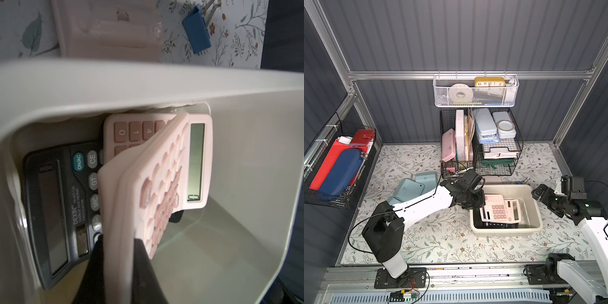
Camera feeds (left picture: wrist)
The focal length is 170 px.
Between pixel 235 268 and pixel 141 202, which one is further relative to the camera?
pixel 235 268

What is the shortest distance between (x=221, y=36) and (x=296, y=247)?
56.3 cm

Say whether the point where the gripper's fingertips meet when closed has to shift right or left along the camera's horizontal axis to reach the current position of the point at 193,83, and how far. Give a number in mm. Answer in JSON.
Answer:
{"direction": "right", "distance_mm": 35}

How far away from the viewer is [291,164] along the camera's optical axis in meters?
0.216

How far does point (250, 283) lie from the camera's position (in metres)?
0.226

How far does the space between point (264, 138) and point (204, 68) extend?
0.186 m

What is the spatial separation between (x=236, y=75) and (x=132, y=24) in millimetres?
130

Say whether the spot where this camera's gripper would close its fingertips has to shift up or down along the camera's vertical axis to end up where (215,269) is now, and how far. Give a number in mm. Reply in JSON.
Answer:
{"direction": "down", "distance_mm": 89}

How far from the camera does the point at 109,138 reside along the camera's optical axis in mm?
154

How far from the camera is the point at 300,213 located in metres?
0.542

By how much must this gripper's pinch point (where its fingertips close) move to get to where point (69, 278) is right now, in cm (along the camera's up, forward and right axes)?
(-6.8, 6.3, -6.2)

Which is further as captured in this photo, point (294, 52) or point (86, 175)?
point (294, 52)

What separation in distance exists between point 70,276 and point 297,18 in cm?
64.9

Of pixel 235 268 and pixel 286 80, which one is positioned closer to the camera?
pixel 286 80

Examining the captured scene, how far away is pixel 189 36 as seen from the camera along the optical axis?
10.72 inches

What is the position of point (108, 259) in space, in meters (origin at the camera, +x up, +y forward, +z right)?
(-0.040, 0.066, -0.018)

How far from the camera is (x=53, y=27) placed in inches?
5.69

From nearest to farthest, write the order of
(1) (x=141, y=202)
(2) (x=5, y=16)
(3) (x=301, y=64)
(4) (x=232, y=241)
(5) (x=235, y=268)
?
(1) (x=141, y=202)
(2) (x=5, y=16)
(5) (x=235, y=268)
(4) (x=232, y=241)
(3) (x=301, y=64)

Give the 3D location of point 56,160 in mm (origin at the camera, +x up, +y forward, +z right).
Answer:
(-7, 134, -83)

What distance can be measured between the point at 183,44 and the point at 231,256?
11.26 inches

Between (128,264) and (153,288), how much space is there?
11 mm

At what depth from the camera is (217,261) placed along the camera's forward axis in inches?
9.78

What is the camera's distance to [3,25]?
0.388ft

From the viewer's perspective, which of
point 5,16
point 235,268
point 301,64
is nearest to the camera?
point 5,16

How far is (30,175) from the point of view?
0.119 m

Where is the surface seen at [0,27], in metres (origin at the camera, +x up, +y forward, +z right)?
(0.096, 0.116, -0.124)

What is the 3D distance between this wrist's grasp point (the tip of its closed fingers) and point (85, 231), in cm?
8.9
